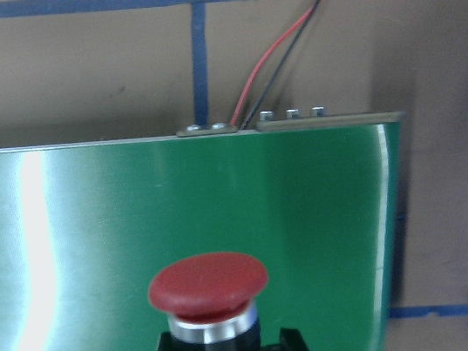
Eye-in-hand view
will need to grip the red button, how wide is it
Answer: Around 4.3 centimeters
